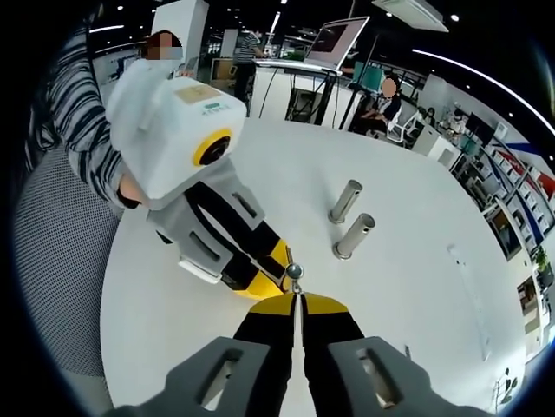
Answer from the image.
depth to pixel column 188, row 213: 11.1 cm.
nearer item, pixel column 256, row 77 vs pixel column 284, row 266: Pixel column 284, row 266.
true distance pixel column 256, row 77 to pixel column 359, row 113: 127.8 cm.
nearer to lens (pixel column 359, row 113 / pixel column 196, row 282): Pixel column 196, row 282.
viewer distance to pixel column 159, row 281: 14.5 cm.
3D dist pixel column 188, row 213 to pixel column 280, row 290: 9.1 cm.
pixel column 280, row 290 camera depth: 13.8 cm.
